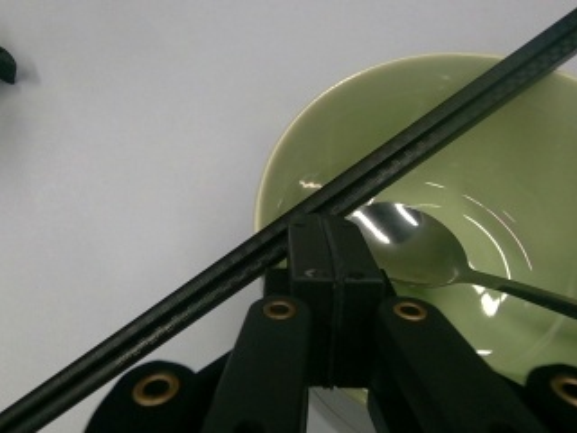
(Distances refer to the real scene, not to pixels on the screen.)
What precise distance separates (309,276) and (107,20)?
0.29 meters

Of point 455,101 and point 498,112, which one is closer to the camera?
point 455,101

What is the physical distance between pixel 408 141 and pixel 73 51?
0.26 m

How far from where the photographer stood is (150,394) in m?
0.06

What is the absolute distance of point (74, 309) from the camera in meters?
0.18

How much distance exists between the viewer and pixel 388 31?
247 millimetres

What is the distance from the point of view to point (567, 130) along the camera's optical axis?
0.13 meters

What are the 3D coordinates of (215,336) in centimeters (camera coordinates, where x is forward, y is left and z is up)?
(17.1, 3.2, -5.3)

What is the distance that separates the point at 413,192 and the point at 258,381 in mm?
135

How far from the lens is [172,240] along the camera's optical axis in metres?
0.19

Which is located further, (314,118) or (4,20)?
(4,20)

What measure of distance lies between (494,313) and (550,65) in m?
0.09

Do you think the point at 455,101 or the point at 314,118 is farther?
the point at 314,118

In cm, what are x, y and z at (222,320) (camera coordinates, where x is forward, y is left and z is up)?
(17.4, 2.9, -4.6)

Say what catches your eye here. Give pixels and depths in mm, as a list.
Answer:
- thin black rod (475, 96): 111 mm
- metal spoon (413, 244): 143 mm
- pale green bowl (567, 163): 138 mm

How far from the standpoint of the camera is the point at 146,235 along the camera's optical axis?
0.645ft

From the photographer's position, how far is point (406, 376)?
2.26 inches

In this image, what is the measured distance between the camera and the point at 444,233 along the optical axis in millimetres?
145
